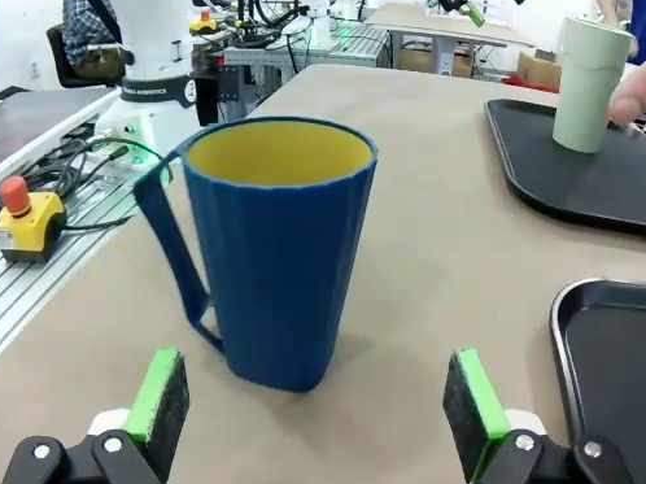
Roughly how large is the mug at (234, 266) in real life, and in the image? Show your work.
Actual span ≈ 12.3 cm
Endpoints: (215, 348), (269, 117)
Apparent span = √((269 − 215)² + (348 − 117)²) = 237 px
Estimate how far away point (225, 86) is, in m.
1.785
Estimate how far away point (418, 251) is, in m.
0.335
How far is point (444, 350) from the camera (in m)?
0.251
